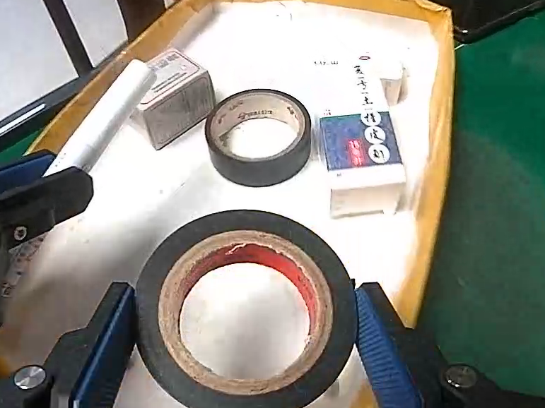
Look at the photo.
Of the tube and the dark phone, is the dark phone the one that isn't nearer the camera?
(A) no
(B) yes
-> B
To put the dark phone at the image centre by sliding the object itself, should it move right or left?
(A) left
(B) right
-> A
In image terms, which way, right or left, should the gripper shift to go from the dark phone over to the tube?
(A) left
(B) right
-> A
